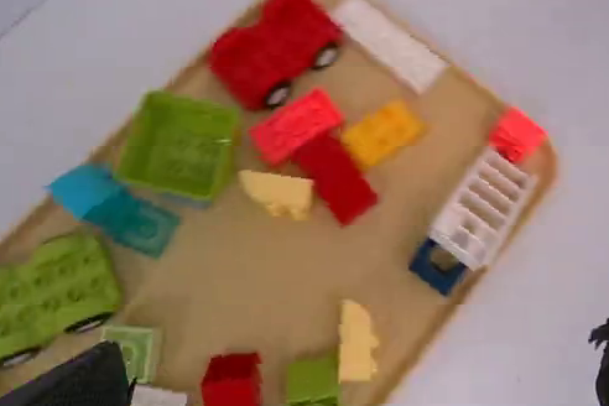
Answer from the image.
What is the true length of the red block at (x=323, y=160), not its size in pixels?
6.2 cm.
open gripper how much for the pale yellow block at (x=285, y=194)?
2.6 cm.
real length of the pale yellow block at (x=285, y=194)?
4.5 cm.
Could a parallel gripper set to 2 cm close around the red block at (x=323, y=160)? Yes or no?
No.
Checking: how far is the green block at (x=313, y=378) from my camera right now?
30.1 cm.
